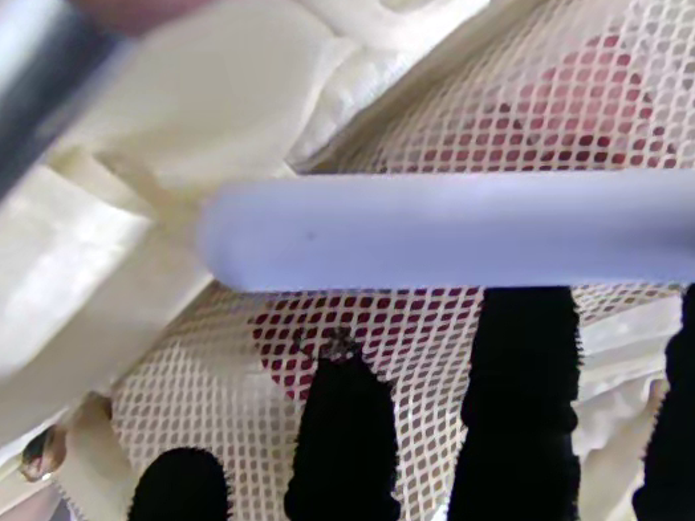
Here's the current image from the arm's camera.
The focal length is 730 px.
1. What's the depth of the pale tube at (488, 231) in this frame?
Somewhere near 9.4cm.
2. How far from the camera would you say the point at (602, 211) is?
Close to 9.2cm.
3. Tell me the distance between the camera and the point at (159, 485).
12.8cm.
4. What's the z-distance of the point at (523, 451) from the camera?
Approximately 11.2cm.
